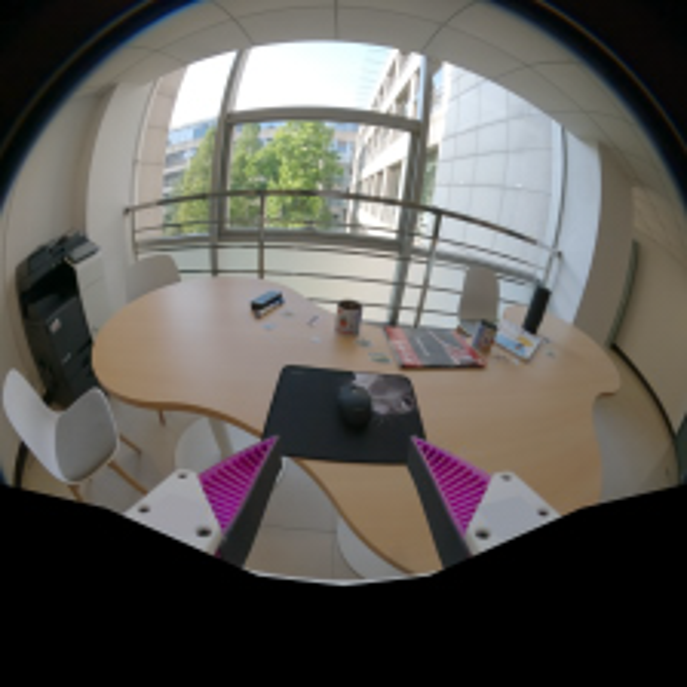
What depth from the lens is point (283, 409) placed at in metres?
0.496

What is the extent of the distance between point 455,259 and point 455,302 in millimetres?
372

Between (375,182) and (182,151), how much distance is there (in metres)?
1.639

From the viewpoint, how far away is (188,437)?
46.28 inches

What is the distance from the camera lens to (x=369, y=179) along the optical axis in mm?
1718

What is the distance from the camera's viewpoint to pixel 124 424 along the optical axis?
1108 millimetres

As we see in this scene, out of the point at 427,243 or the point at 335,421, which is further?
the point at 427,243

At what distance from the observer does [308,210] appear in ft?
5.846

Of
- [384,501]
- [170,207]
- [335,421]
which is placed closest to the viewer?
[384,501]

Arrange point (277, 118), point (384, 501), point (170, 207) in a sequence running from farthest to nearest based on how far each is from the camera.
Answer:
point (170, 207) > point (277, 118) > point (384, 501)

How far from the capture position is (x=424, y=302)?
6.977ft

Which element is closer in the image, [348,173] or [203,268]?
[348,173]

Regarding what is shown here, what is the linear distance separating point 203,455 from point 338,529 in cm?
72.9

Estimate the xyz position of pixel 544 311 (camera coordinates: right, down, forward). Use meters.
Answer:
(0.869, -0.135, 0.915)

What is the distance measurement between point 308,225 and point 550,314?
1.774 metres

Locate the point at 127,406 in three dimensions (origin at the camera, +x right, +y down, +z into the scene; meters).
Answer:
(-1.368, 0.403, 1.228)

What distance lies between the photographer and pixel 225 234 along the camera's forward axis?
6.102ft

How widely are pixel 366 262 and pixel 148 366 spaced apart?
1.747 m

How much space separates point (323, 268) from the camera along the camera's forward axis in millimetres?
2008

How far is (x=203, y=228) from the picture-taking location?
1.808 meters

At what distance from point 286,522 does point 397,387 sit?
80.9 cm

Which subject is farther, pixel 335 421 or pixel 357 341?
pixel 357 341

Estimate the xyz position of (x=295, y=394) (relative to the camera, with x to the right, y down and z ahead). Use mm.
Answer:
(-98, 105, 535)
